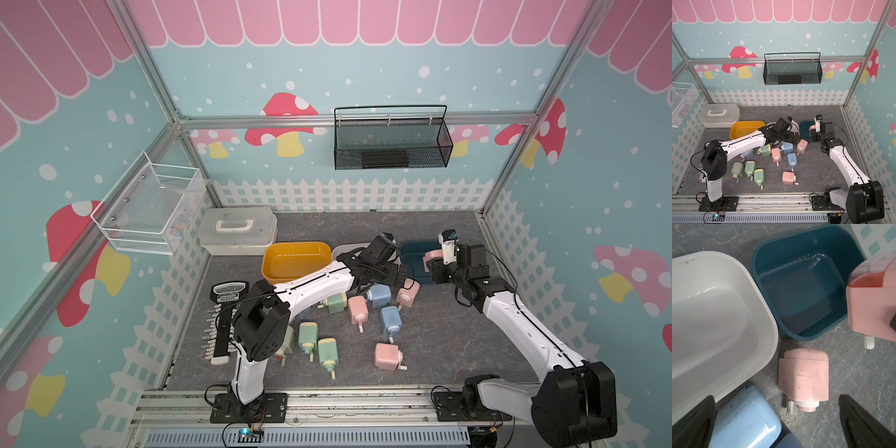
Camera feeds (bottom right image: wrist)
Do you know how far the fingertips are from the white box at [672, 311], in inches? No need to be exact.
Approximately 8 inches.
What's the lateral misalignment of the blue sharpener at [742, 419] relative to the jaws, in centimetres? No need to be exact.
Looks like 3 centimetres left.
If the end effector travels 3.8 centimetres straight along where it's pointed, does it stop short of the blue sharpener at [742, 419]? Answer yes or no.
no
